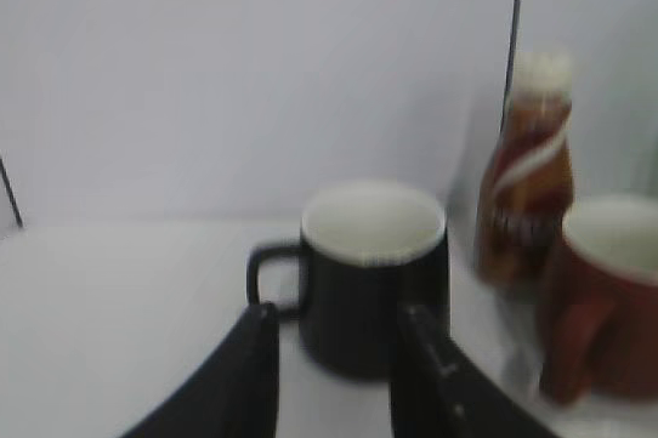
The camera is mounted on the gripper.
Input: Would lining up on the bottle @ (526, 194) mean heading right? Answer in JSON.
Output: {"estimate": true}
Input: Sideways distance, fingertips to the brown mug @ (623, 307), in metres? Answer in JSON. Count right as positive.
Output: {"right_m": 0.140}
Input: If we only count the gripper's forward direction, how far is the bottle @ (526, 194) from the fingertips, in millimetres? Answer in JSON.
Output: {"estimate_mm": 237}
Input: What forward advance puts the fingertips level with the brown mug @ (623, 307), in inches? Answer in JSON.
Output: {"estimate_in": 5.8}
